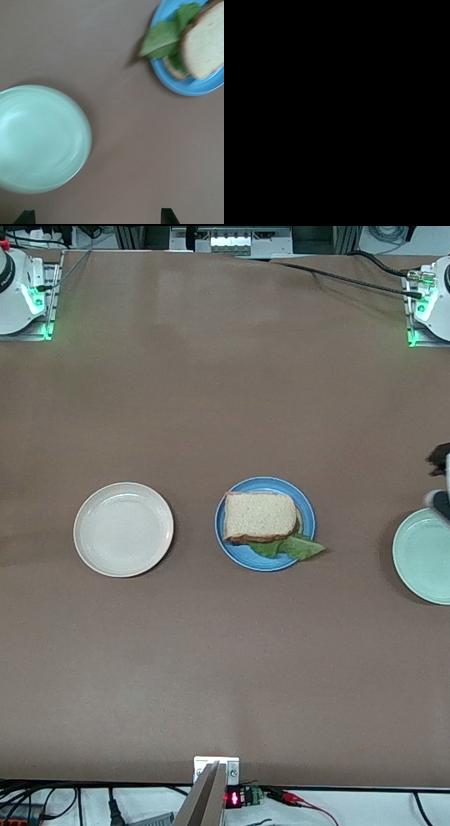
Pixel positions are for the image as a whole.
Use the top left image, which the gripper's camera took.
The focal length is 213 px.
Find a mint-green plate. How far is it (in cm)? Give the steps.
Position in the image: (29, 137)
Endpoints: (4, 90), (53, 189)
Size in pixels = √((53 - 4)² + (189 - 90)²) = 110 px
Physical size ≈ 20.5 cm
Depth = focal length × physical size / size in pixels = 213 × 20.5 / 110 = 39.7 cm
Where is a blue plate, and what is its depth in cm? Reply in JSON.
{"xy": [210, 84], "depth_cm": 43.2}
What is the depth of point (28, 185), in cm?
41.2
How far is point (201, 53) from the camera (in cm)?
37.7
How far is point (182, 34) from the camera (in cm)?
37.1
